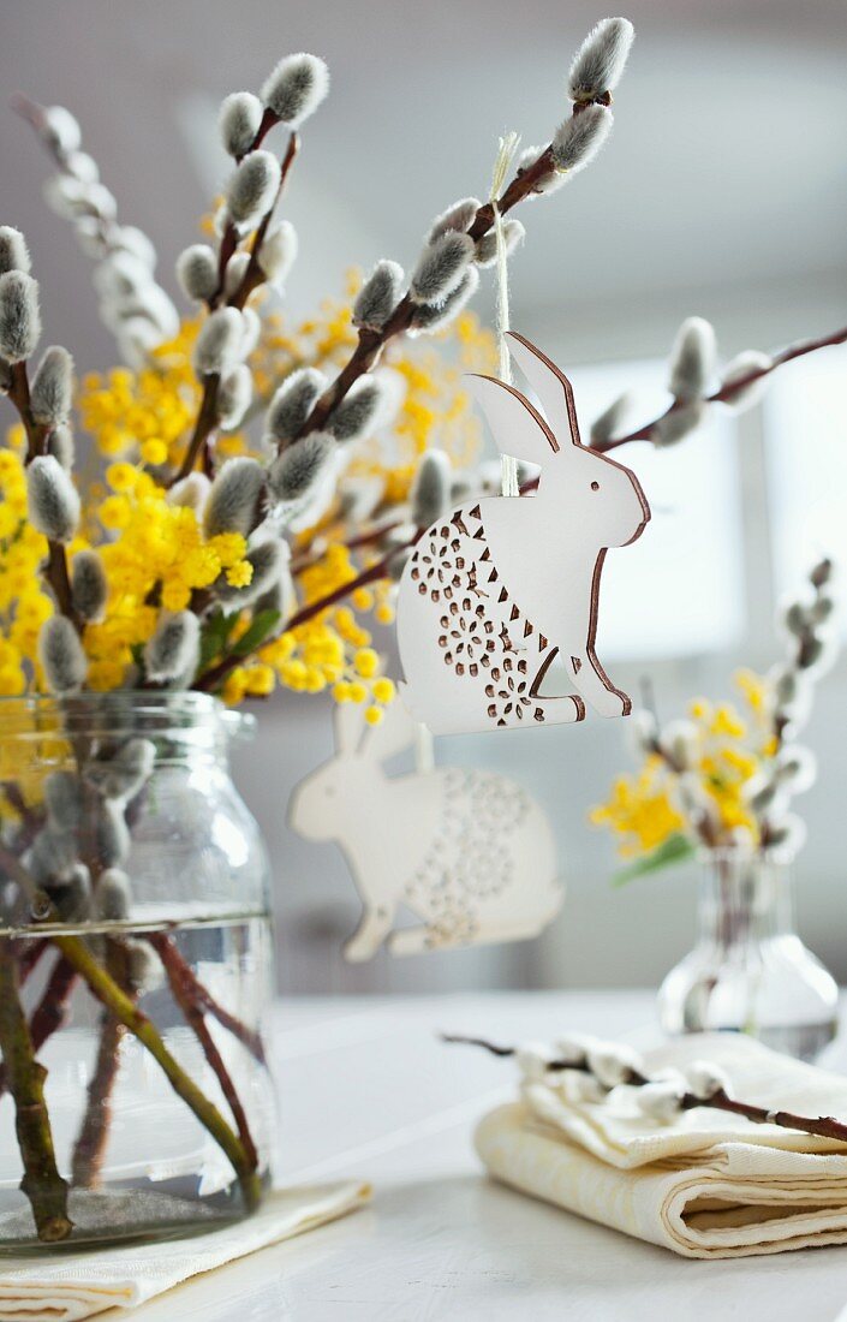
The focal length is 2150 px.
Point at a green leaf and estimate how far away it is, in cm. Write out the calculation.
Pixel: (656, 859)
Endpoints: (612, 882), (690, 841)
Size in pixels = √((690 - 612)² + (882 - 841)²) = 88 px
Real size ≈ 3.5 cm
Depth = focal length × real size / size in pixels = 2150 × 3.5 / 88 = 85.5 cm
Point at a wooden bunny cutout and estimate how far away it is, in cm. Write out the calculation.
Pixel: (519, 571)
Endpoints: (476, 730), (567, 381)
Size in pixels = √((567 - 476)² + (730 - 381)²) = 361 px
Real size ≈ 8.8 cm
Depth = focal length × real size / size in pixels = 2150 × 8.8 / 361 = 52.4 cm
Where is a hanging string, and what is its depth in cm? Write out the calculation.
Pixel: (502, 287)
Endpoints: (505, 134), (507, 493)
Size in pixels = √((507 - 505)² + (493 - 134)²) = 359 px
Real size ≈ 9.0 cm
Depth = focal length × real size / size in pixels = 2150 × 9.0 / 359 = 53.9 cm
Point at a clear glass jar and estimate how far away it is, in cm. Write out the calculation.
Pixel: (750, 962)
Endpoints: (720, 850), (776, 1048)
Size in pixels = √((776 - 720)² + (1048 - 850)²) = 206 px
Real size ≈ 7.4 cm
Depth = focal length × real size / size in pixels = 2150 × 7.4 / 206 = 77.2 cm
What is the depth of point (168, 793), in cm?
58.1
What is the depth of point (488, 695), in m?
0.531
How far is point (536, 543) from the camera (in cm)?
52.3
